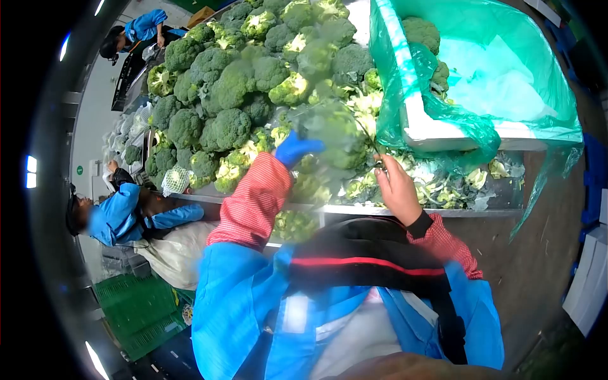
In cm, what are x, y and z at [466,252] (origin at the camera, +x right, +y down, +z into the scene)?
(26.3, 12.0, 28.0)

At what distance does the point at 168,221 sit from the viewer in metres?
0.864

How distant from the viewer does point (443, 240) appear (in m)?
0.292

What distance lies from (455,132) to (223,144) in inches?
21.19

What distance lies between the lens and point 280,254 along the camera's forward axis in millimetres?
278

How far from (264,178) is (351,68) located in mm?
397

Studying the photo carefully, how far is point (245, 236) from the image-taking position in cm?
33.5

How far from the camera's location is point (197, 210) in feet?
3.475

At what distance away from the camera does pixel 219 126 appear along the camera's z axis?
0.443 meters

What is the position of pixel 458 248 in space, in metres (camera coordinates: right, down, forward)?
(0.245, 0.111, 0.287)

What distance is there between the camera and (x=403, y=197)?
0.338 m

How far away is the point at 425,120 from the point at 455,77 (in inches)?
12.23

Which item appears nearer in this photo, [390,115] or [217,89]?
[390,115]

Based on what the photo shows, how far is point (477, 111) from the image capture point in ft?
1.240

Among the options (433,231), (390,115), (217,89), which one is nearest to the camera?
(433,231)

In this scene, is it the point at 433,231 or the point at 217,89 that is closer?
the point at 433,231

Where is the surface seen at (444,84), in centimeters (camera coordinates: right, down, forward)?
(28.9, -25.3, 35.6)

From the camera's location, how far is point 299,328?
0.495 ft

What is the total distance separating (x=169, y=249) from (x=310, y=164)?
3.515 ft

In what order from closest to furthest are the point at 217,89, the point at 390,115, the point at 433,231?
the point at 433,231 → the point at 390,115 → the point at 217,89

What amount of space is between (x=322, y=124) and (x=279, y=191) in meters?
0.156

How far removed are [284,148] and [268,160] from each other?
0.040m
